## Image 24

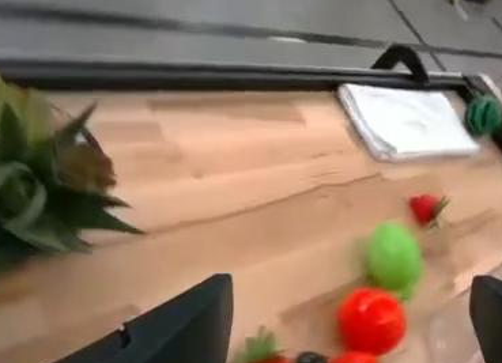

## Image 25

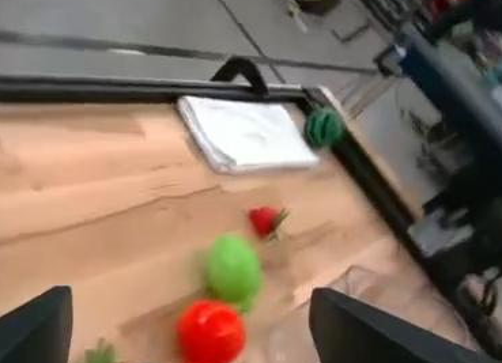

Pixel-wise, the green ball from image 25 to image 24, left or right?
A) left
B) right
B
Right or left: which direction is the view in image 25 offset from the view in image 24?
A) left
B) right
B
